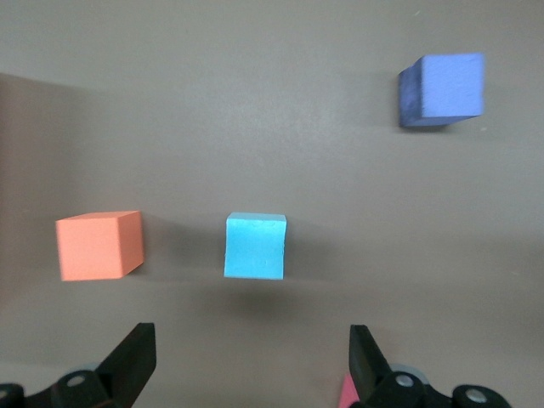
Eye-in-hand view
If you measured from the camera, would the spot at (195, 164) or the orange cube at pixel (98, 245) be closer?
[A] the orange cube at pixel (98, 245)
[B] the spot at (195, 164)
[A] the orange cube at pixel (98, 245)
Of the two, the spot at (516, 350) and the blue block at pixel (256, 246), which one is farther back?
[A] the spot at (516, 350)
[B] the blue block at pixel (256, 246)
[A] the spot at (516, 350)
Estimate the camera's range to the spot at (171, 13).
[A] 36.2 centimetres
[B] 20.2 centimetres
[A] 36.2 centimetres
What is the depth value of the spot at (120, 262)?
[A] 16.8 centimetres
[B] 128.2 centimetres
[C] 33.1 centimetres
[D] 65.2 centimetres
[C] 33.1 centimetres
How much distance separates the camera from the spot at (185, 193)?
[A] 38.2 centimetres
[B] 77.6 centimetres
[A] 38.2 centimetres
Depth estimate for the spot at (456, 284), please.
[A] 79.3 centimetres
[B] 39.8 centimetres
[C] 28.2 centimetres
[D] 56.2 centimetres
[B] 39.8 centimetres
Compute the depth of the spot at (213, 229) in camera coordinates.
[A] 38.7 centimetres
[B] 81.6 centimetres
[A] 38.7 centimetres
